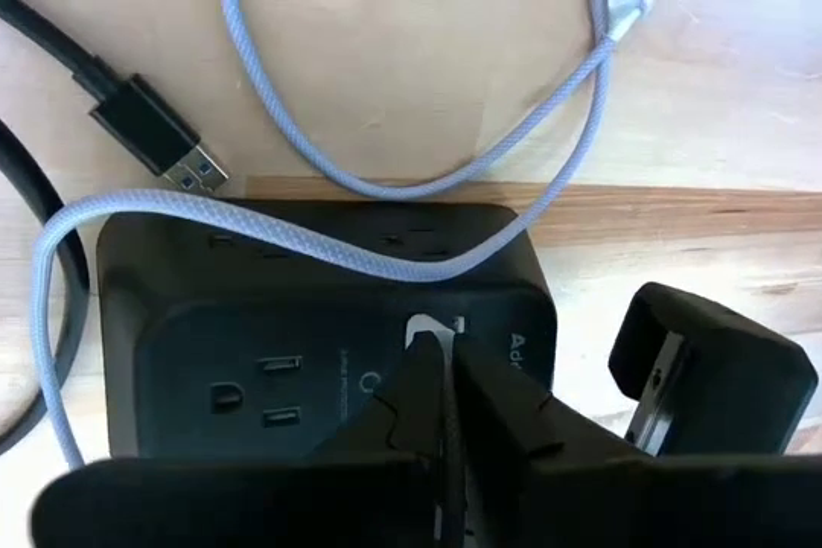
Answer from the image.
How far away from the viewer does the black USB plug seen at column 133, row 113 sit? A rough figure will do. roughly 12 centimetres
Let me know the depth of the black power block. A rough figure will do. roughly 11 centimetres
